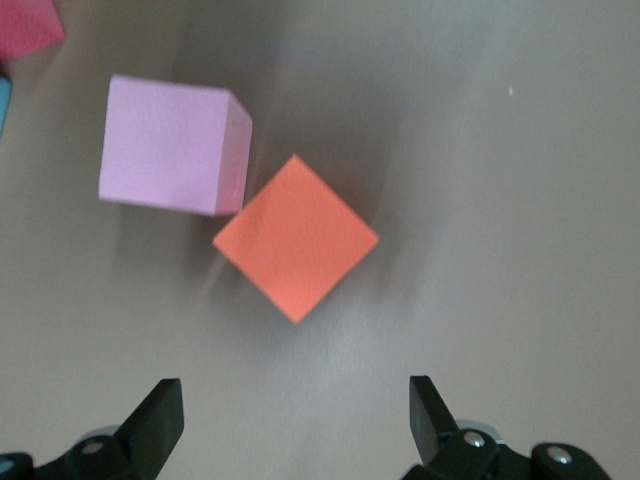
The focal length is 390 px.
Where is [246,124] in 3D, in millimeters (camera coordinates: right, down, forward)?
(-45, -69, 228)

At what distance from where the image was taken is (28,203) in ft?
0.816

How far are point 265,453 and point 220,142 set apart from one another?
0.654ft

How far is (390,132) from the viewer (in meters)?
0.242

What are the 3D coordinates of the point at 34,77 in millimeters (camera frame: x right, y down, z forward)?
(-184, -105, 245)

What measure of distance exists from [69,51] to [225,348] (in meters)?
0.214

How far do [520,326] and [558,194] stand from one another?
8.7cm

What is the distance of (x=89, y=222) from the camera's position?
0.248 m

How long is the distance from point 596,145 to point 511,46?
0.268 feet

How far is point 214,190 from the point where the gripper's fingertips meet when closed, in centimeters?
10.1

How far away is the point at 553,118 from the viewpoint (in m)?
0.240

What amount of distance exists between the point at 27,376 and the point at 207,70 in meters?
0.233

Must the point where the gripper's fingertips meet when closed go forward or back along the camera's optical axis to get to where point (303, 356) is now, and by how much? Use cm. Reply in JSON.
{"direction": "forward", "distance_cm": 8.6}

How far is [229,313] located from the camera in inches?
9.83

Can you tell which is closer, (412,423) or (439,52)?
(412,423)

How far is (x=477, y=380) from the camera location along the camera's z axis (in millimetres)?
248

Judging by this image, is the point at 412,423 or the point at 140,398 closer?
the point at 412,423

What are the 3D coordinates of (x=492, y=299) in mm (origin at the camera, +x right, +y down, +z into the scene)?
(109, 37, 246)

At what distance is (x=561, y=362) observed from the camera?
0.247 metres

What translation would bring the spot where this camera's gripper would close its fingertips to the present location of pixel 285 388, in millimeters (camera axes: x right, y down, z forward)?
(-13, 36, 88)

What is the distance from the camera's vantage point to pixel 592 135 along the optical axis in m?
0.239

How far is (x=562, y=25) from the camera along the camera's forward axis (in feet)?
0.777

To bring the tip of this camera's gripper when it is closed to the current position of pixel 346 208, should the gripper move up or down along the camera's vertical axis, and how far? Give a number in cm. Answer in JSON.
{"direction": "up", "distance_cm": 7.6}

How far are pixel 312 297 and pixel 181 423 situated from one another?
0.265 ft
